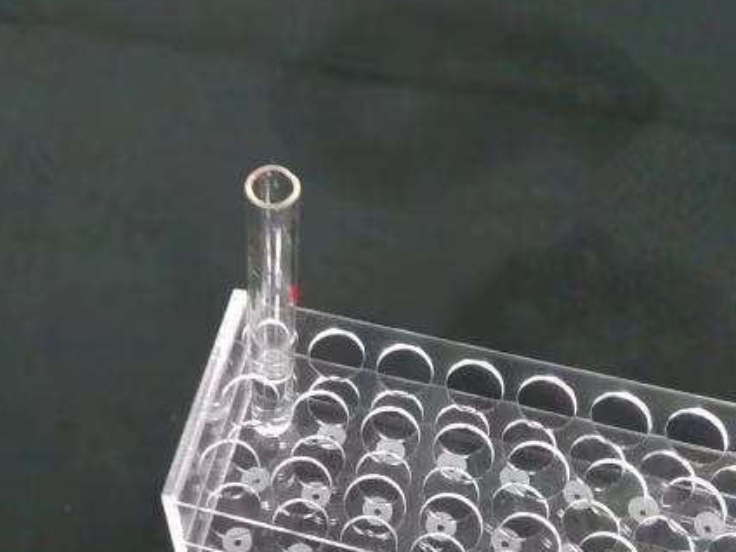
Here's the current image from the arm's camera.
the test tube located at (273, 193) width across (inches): 0.6
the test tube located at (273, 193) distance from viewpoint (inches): 12.3
